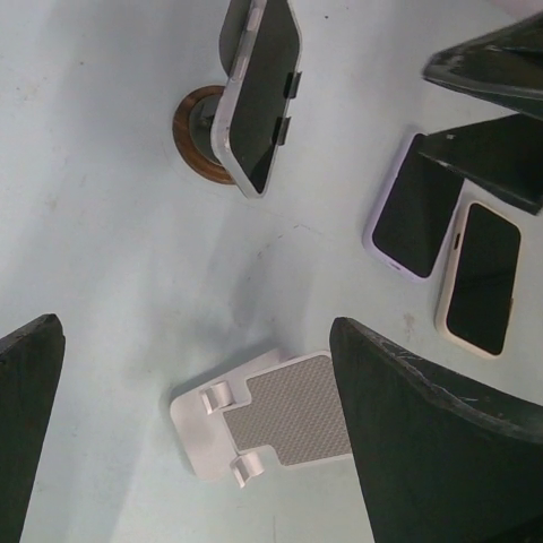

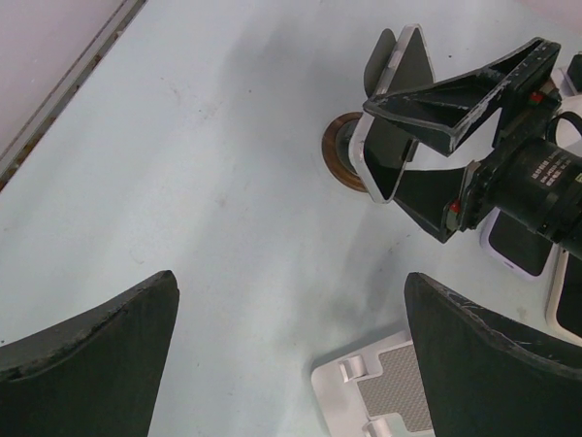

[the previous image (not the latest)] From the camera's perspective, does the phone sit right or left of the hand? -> right
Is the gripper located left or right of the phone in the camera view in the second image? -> left
